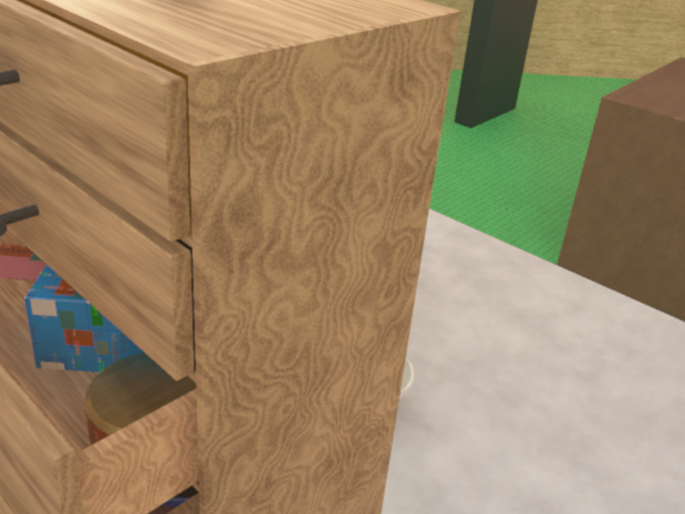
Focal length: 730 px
For this image, determine the depth of the card seen at [1, 263]. Tell me briefly. -> The card seen at [1, 263] sits about 65.7 centimeters away.
Estimate the distance between the camera and the spot at pixel [364, 495]. Tell me briefly. -> 64.8 centimeters.
At what distance from the camera does the spot at pixel [385, 88] appear? Tell me briefly. -> 42.7 centimeters, roughly.
Work out how far the spot at pixel [112, 1] is from the camera's viewpoint. Tell me briefly. -> Somewhere near 41.1 centimeters.
Does the spot at pixel [595, 147] fall at a range of less than 500 centimeters from the camera? Answer yes or no. -> Yes.
